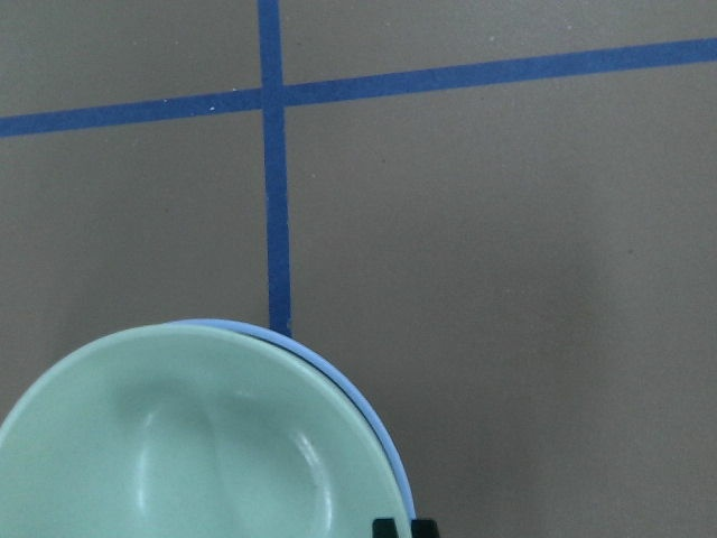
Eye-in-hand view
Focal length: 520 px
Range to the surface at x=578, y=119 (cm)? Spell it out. twenty-two centimetres
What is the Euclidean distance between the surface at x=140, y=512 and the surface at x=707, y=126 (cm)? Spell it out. twenty-seven centimetres
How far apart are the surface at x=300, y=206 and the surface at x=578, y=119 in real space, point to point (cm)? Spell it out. twelve centimetres
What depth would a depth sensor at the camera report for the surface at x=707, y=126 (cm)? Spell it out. twenty-one centimetres
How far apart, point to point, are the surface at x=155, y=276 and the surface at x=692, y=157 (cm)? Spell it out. twenty-three centimetres
